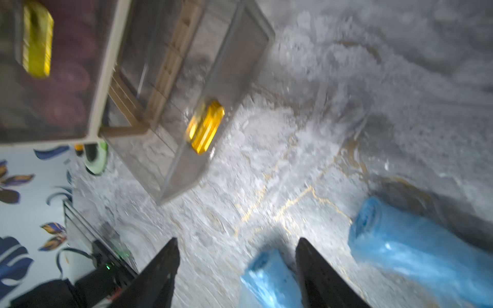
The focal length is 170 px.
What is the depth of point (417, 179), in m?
0.131
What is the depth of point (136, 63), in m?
0.278
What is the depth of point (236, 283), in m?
0.230
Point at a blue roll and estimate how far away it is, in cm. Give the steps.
Position in the image: (396, 240)
Opposite edges: (415, 281), (439, 226)
Size in pixels = sqrt((439 - 415)^2 + (281 - 226)^2) = 60 px
Real size ≈ 3.8 cm
Distance from the camera = focal length * real size / size in pixels = 170 * 3.8 / 60 = 10.8 cm
